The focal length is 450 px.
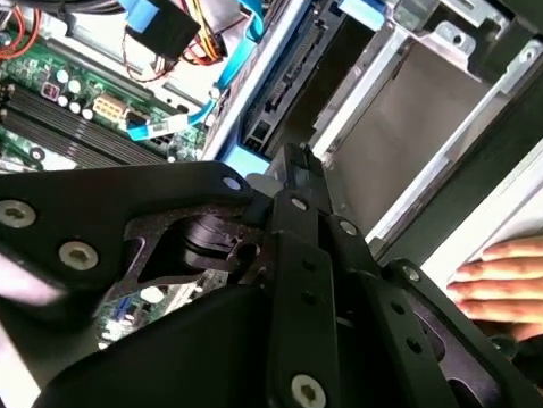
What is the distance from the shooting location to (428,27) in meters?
0.168

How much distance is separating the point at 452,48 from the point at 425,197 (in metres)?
0.059

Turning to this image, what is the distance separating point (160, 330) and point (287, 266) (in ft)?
0.094

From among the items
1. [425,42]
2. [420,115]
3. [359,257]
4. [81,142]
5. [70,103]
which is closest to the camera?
[359,257]

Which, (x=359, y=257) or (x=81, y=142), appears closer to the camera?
(x=359, y=257)

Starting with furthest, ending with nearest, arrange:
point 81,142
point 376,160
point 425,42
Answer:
point 81,142, point 376,160, point 425,42

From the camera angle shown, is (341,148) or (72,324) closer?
(72,324)

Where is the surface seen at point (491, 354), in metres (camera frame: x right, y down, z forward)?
(0.051, 0.035, 0.104)

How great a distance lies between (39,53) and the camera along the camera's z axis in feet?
0.987

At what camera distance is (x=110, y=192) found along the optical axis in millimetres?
89

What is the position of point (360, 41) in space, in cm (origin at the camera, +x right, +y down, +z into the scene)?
(3.4, -6.2, 17.2)

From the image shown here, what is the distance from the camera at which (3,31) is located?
0.956 ft

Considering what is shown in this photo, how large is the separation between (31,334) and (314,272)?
0.171 feet

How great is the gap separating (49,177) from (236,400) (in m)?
0.052

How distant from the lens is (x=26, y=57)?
0.302m

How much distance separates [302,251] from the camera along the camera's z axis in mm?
97

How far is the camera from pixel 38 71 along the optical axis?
306mm

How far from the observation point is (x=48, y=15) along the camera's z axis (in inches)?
11.46

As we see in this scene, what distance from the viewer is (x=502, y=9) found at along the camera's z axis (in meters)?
0.154

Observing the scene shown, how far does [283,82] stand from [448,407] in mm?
135

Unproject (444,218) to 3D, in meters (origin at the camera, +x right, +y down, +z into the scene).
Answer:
(0.072, 0.006, 0.188)

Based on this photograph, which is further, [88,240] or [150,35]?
[150,35]

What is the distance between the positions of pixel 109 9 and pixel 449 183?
212mm
